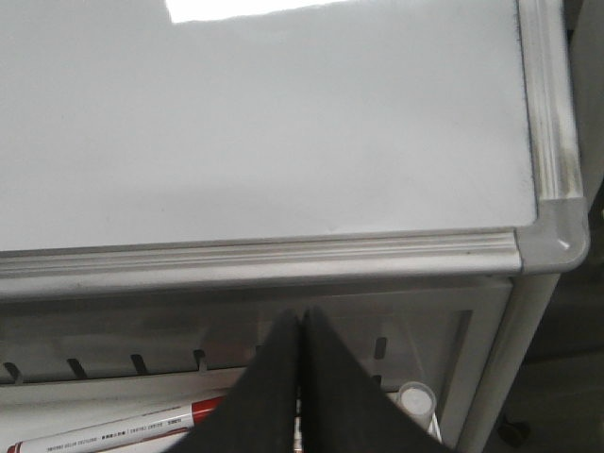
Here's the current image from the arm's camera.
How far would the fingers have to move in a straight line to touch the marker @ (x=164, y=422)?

22.5 cm

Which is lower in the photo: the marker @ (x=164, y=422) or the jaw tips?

the marker @ (x=164, y=422)

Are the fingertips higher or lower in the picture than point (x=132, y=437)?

higher

